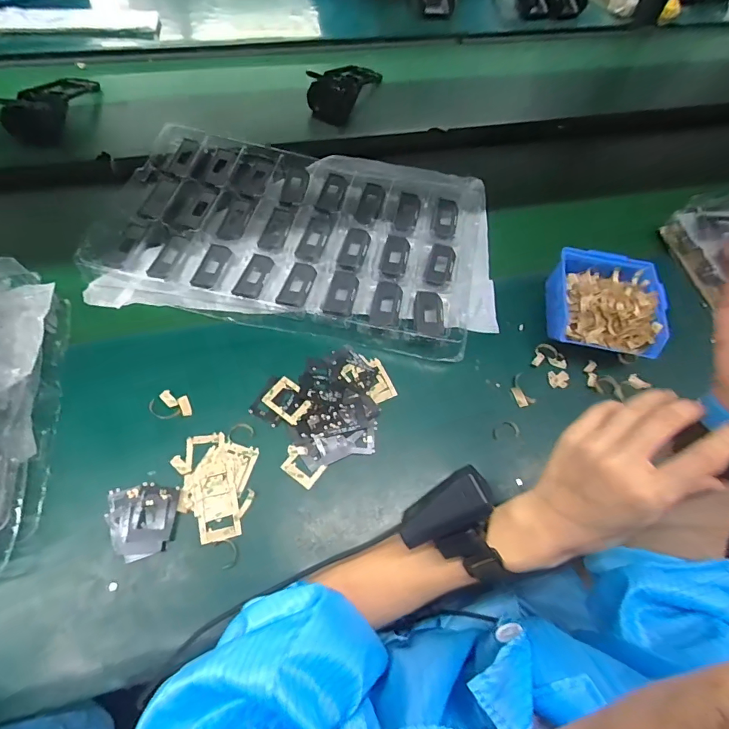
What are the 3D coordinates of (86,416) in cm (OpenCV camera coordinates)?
(-30.9, 5.7, 47.2)

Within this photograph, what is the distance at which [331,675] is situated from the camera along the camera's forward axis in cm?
25.0

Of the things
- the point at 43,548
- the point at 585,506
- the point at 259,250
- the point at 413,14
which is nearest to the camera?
the point at 585,506

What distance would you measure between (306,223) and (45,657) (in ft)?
1.846

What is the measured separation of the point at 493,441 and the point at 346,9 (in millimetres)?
1211

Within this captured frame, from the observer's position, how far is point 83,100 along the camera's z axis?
714mm

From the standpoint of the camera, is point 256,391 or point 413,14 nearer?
point 256,391

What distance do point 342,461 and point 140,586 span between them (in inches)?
8.86

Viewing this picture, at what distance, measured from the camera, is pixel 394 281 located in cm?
57.6

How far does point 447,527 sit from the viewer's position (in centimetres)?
29.7

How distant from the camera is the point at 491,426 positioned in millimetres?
508

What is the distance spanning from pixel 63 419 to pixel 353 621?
1.265 ft

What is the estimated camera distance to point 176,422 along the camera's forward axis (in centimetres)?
47.6

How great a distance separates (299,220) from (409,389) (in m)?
0.305

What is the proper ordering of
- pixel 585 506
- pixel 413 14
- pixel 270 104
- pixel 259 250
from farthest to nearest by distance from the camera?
pixel 413 14
pixel 270 104
pixel 259 250
pixel 585 506

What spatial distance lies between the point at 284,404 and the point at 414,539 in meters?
0.241

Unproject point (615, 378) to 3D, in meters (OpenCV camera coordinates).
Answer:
(0.325, 0.018, 0.550)

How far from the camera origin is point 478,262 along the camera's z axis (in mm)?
616

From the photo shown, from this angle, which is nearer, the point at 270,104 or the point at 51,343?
the point at 51,343

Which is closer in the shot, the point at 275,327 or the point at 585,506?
the point at 585,506

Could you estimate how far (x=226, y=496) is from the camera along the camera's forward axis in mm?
443

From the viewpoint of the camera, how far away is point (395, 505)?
0.455 meters

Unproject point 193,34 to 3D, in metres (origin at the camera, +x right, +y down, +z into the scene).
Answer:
(-0.356, -0.686, 0.885)
